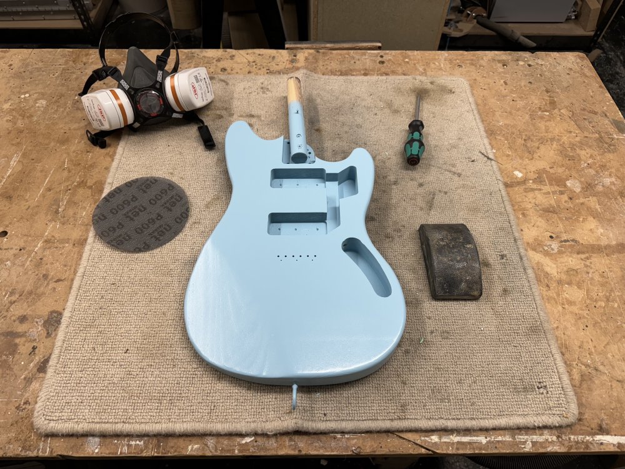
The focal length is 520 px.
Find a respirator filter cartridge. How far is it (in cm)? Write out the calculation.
Position in the image: (108, 109)
Edge pixels: (82, 102), (134, 115)
Span in pixels = √((134 - 82)² + (115 - 102)²) = 54 px
Actual span ≈ 9.2 cm
Depth = focal length × actual span / span in pixels = 520 × 9.2 / 54 = 88.6 cm
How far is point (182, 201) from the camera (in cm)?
86.8
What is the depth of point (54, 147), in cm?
92.7
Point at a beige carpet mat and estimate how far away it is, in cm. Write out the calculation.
Position in the image: (435, 346)
Edge pixels: (60, 327), (522, 252)
Span in pixels = √((522 - 60)² + (327 - 252)²) = 468 px
Actual span ≈ 68.4 cm
Depth = focal length × actual span / span in pixels = 520 × 68.4 / 468 = 76.0 cm
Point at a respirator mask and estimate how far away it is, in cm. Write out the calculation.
Position in the image: (144, 89)
Edge pixels: (83, 87), (212, 92)
Span in pixels = √((212 - 83)² + (92 - 87)²) = 129 px
Actual span ≈ 23.1 cm
Depth = focal length × actual span / span in pixels = 520 × 23.1 / 129 = 93.1 cm
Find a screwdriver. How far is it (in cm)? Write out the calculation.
Position in the image: (415, 139)
Edge pixels: (412, 166), (419, 94)
Span in pixels = √((419 - 412)² + (166 - 94)²) = 72 px
Actual span ≈ 12.5 cm
Depth = focal length × actual span / span in pixels = 520 × 12.5 / 72 = 90.3 cm
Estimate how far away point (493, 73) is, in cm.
106.5
